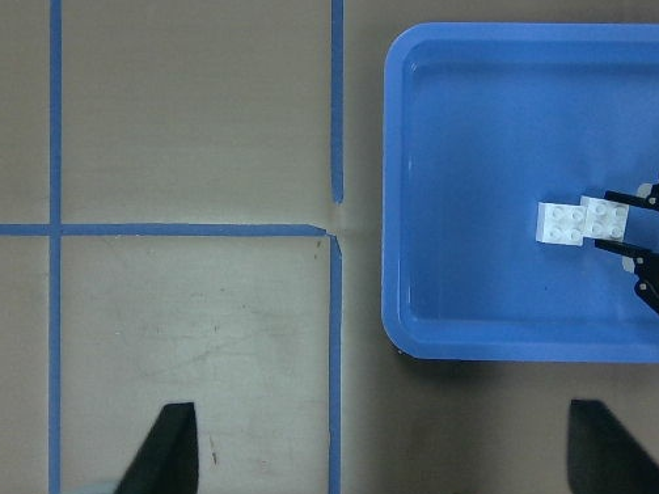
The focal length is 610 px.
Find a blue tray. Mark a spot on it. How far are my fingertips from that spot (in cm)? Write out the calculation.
Where the fingertips would meet: at (385, 407), depth ≈ 16.0 cm
Blue tray: at (511, 115), depth ≈ 50.6 cm
Ahead = object depth − fingertip depth = 50.6 − 16.0 = 34.6 cm
Right of the fingertips ≈ 13.1 cm
Down from the fingertips ≈ -11.9 cm
Straight-line distance = √(ahead² + right² + down²) = √(34.6² + 13.1² + (-11.9)²) = 38.9 cm
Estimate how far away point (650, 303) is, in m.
0.44
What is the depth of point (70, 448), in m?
0.52
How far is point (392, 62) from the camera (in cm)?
47.7
